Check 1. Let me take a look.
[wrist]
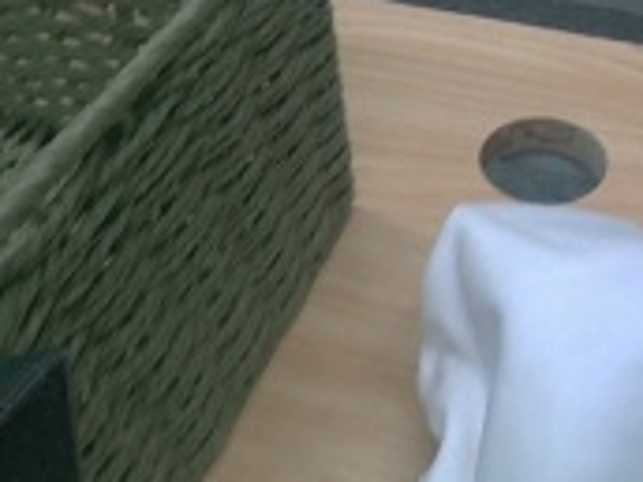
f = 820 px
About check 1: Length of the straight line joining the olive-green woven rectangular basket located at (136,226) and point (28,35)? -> 17.2 cm
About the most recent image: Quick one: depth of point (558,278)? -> 18.9 cm
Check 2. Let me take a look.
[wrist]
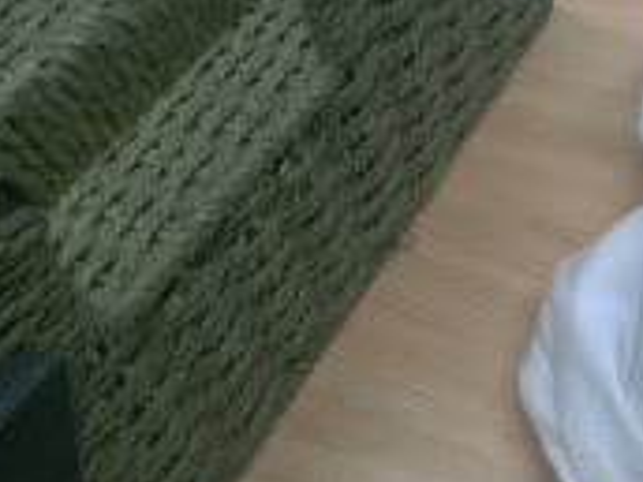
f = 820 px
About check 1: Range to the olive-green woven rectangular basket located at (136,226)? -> 18.9 cm
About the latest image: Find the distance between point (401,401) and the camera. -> 21.4 cm
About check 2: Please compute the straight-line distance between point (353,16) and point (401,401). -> 9.8 cm
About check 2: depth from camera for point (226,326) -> 18.4 cm
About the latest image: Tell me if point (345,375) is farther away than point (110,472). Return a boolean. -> true
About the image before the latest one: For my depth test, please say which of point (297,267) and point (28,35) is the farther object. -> point (28,35)
